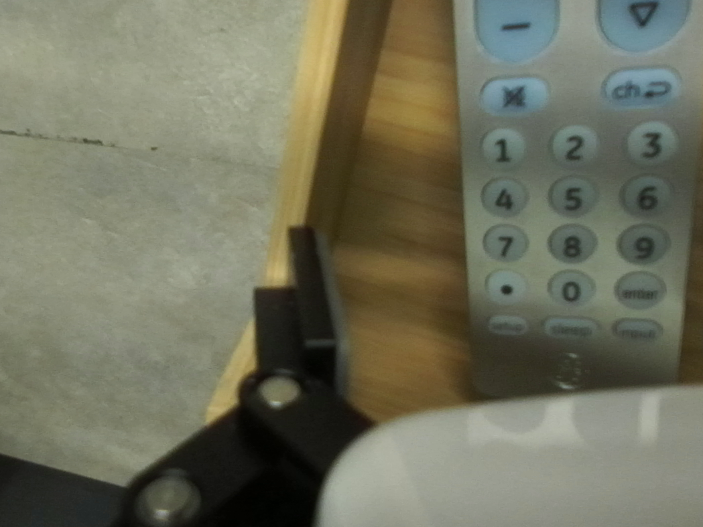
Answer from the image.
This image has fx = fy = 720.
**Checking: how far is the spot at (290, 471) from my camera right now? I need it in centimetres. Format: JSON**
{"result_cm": 9.9}

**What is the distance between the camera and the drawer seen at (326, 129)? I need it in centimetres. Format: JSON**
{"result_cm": 13.9}

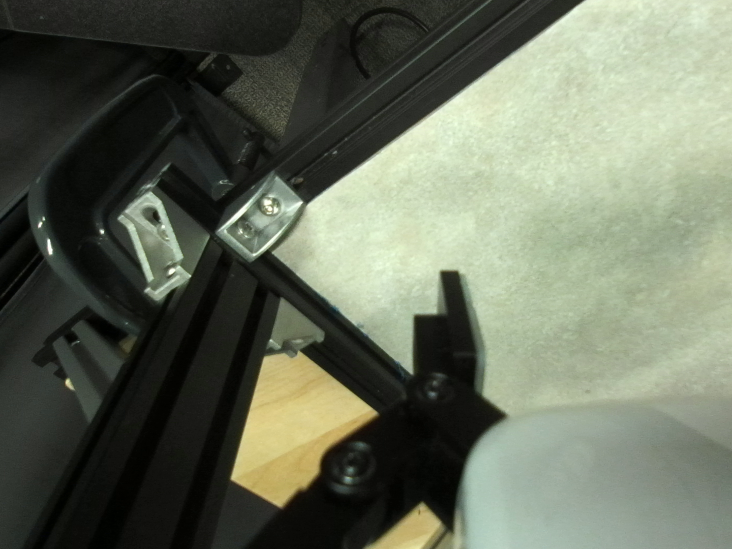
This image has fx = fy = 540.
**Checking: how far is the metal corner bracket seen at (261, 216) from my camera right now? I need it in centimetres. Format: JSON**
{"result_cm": 22.8}

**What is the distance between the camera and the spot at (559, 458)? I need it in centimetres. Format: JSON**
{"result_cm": 7.2}

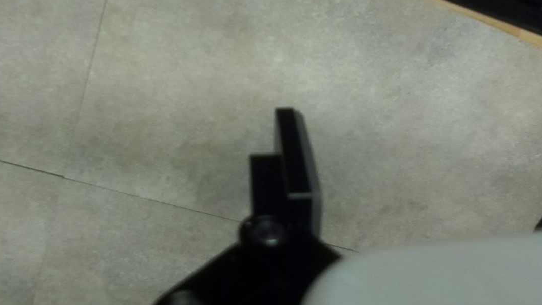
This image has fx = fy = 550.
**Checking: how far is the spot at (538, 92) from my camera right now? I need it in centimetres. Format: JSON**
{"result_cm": 32.0}

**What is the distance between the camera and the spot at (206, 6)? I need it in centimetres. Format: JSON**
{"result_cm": 27.9}

